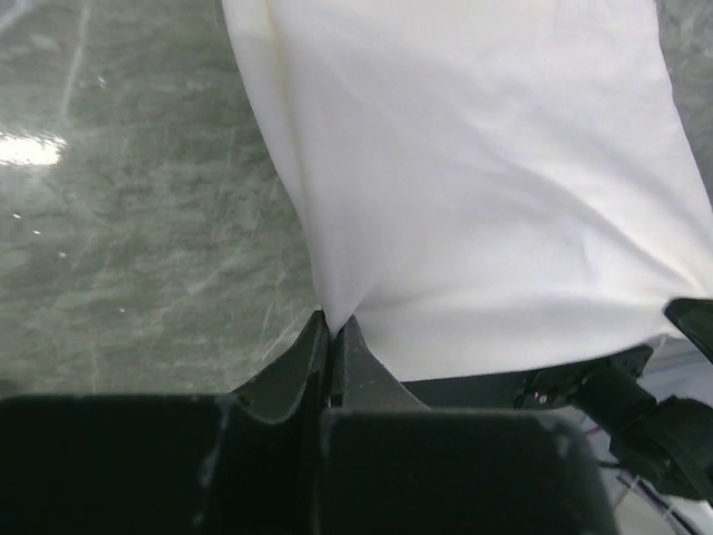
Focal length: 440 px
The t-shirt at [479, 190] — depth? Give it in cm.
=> Its depth is about 23.8cm.
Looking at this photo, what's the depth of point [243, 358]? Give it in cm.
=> Close to 30.0cm.
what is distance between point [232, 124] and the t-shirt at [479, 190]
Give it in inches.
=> 5.3in
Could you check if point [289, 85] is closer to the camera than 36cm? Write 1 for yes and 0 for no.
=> 1
